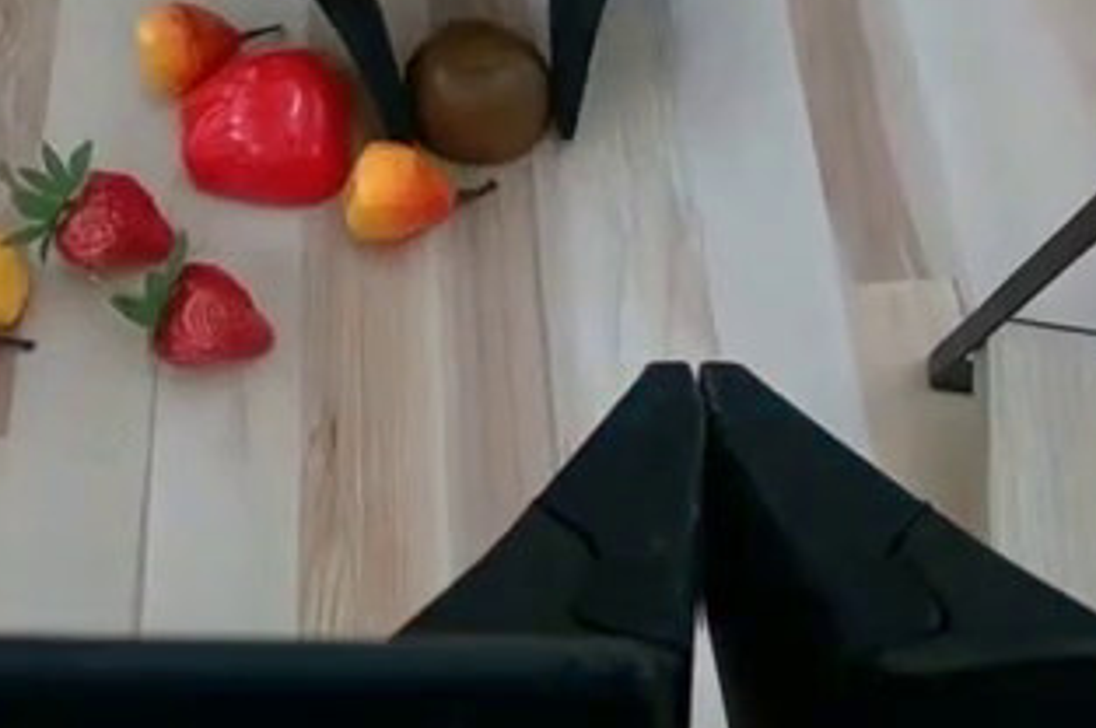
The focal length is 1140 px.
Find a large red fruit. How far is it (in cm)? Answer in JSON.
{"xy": [271, 127], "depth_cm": 36.6}
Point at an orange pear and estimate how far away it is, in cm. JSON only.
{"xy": [393, 194], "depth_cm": 35.6}
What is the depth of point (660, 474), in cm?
7.9
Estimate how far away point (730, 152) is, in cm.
39.6
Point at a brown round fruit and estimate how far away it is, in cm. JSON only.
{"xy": [477, 89], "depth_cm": 37.0}
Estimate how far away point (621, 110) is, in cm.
40.1
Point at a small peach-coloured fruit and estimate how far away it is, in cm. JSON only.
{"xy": [187, 43], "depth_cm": 37.7}
